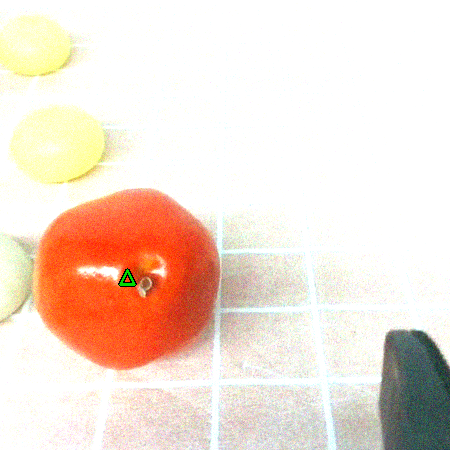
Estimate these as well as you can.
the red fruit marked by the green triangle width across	3.0 in.
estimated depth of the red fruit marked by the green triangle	8.4 in.
